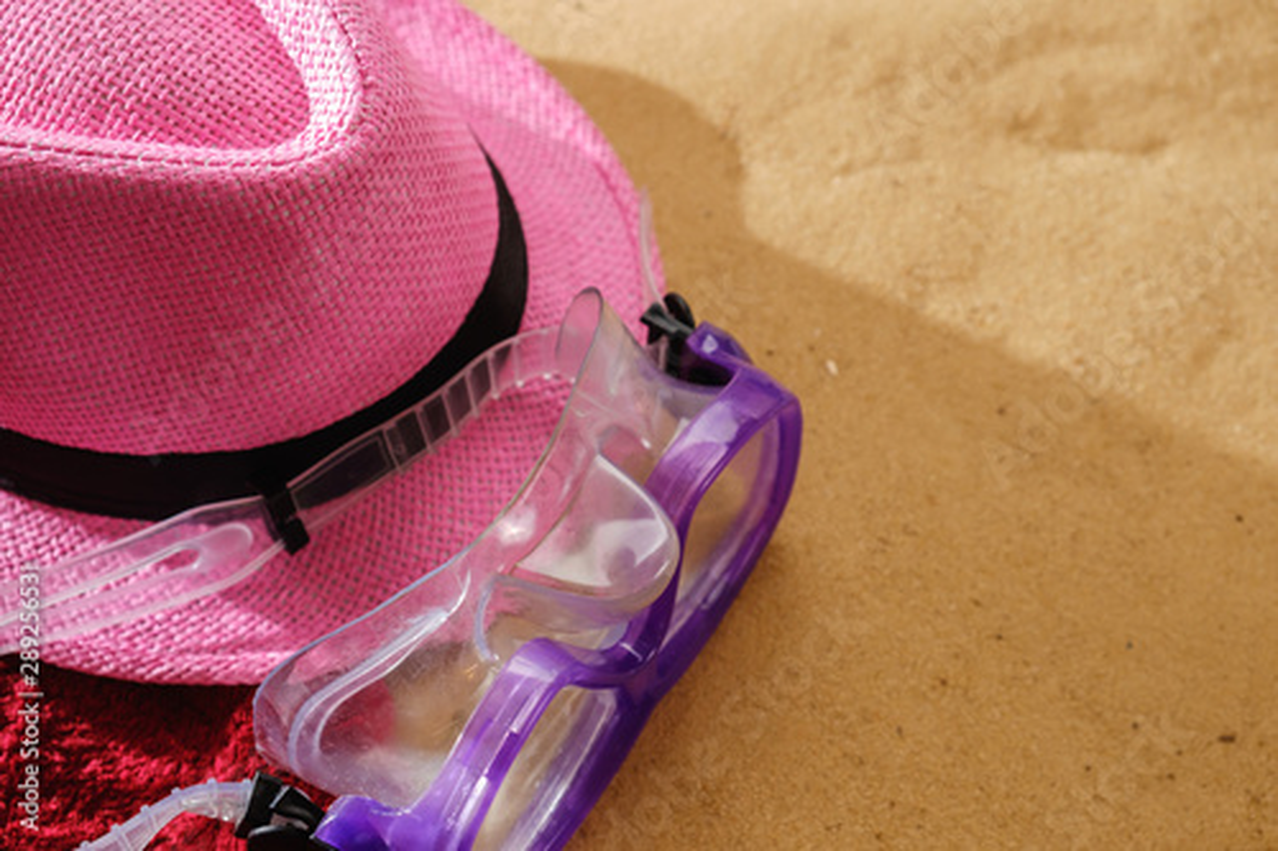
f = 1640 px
Input: What's your best estimate of how long the purple goggle frame at pixel (568, 673) is?
A. 14.9 cm
B. 30.0 cm
Output: A
Input: What distance separates the swimming goggles at pixel (543, 604) from the purple goggle frame at pixel (568, 673)?
Output: 2.0 cm
